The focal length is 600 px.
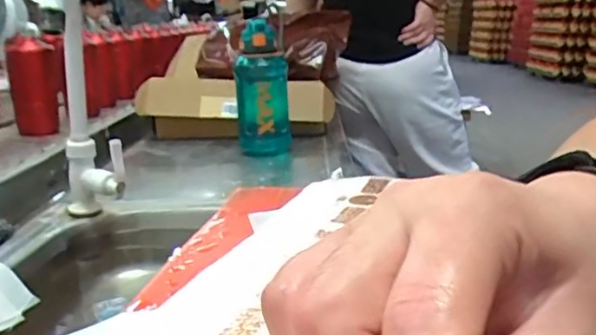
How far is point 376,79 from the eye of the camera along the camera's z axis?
163.0cm

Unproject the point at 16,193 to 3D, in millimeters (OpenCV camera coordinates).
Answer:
(-405, 38, 867)

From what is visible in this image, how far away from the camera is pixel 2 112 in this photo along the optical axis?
4.915ft

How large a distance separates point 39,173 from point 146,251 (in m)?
0.25

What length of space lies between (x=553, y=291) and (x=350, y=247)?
0.06m

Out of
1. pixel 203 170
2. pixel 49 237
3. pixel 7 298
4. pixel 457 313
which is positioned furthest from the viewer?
pixel 203 170

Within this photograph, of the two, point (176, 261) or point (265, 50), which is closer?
point (176, 261)

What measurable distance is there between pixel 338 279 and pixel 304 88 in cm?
125.1

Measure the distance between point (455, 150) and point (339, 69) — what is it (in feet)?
1.53

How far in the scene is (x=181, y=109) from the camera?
47.32 inches

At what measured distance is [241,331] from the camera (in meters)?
0.44

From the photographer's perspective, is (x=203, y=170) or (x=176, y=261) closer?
(x=176, y=261)

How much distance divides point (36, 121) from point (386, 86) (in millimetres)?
882

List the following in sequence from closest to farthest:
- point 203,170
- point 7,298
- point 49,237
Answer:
point 7,298, point 49,237, point 203,170

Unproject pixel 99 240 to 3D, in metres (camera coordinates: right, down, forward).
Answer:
(-0.248, 0.092, 0.755)

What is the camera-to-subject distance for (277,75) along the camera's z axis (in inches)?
42.68

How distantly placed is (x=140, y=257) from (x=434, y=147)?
1.13m

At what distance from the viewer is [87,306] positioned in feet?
2.09

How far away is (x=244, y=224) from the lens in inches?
27.24

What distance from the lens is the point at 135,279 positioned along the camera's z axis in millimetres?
695

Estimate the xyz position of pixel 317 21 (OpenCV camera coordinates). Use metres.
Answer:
(0.051, -0.374, 1.544)

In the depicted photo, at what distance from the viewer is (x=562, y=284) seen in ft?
0.53

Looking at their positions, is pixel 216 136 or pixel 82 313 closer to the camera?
pixel 82 313
